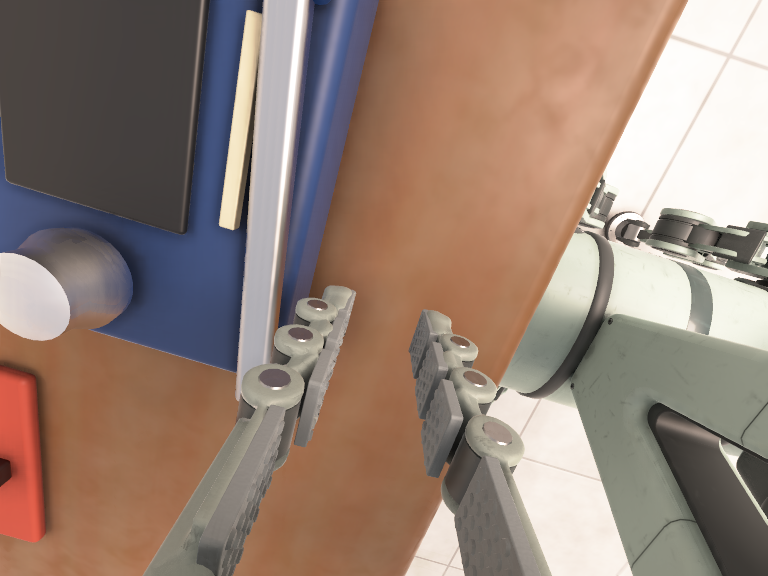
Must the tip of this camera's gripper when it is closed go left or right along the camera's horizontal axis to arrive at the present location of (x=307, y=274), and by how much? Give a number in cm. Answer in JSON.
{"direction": "left", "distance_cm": 4.0}

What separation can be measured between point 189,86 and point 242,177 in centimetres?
3.7

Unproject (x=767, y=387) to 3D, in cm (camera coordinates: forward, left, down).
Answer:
(25.4, -26.7, 6.9)

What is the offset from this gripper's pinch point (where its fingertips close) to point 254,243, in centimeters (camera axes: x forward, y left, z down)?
(0.2, 5.2, -4.0)

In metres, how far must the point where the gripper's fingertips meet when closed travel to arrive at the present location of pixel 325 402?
0.13

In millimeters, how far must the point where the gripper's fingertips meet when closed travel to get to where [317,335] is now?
40

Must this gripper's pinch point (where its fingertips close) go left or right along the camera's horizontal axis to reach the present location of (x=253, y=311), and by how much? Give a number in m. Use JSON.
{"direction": "left", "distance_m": 0.057}

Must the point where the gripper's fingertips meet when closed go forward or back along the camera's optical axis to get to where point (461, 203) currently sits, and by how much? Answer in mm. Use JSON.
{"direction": "forward", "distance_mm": 56}

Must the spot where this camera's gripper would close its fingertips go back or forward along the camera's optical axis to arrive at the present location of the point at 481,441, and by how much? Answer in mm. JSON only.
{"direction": "back", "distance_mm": 59}

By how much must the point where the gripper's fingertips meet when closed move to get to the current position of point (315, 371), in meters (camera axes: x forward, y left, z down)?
(-0.050, 0.018, 0.001)

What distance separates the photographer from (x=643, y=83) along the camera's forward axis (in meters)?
0.18

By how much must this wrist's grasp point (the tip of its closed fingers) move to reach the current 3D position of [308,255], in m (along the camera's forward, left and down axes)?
(0.036, 0.037, -0.038)

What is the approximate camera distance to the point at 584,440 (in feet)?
3.89

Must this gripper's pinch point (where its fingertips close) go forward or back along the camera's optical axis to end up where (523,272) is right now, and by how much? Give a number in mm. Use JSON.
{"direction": "forward", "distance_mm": 66}

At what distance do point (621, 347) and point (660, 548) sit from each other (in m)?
0.19

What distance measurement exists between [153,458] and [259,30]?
12.20 inches

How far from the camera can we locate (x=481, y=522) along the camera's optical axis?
3.07 inches

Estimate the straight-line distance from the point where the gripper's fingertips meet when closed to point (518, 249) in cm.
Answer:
10.9

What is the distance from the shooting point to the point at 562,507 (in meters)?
1.29

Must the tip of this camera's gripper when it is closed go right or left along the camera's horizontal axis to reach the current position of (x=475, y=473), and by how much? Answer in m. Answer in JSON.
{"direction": "right", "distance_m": 0.023}
